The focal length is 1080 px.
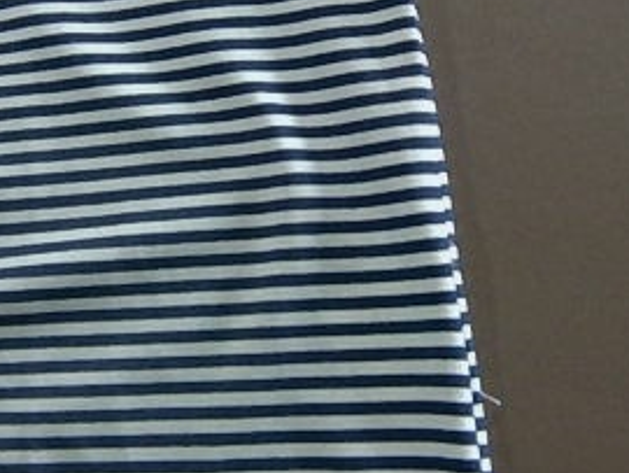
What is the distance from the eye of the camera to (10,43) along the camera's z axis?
0.984 feet

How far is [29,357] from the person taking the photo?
11.42 inches

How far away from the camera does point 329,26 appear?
0.923ft

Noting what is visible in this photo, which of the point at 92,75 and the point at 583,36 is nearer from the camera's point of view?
the point at 583,36

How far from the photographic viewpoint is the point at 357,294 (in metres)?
0.274

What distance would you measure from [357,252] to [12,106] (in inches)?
4.11

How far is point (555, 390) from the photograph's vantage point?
265 millimetres

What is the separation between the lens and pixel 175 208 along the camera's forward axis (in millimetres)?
285

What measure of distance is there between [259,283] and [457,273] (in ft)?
0.165

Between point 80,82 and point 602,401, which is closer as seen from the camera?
point 602,401

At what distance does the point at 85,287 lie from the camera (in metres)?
0.287

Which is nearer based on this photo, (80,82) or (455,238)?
(455,238)

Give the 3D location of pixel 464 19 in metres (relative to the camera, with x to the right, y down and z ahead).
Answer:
(0.039, -0.057, 0.278)

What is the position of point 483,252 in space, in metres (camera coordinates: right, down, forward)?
(0.042, 0.004, 0.271)

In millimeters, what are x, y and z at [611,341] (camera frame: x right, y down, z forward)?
(72, 25, 263)

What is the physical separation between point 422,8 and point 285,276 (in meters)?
0.079

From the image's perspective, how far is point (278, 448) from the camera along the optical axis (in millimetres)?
275

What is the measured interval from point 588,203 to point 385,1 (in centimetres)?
7.4

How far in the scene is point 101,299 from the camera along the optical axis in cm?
28.7

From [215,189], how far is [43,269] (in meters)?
0.049

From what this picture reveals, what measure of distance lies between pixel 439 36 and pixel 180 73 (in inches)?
2.77
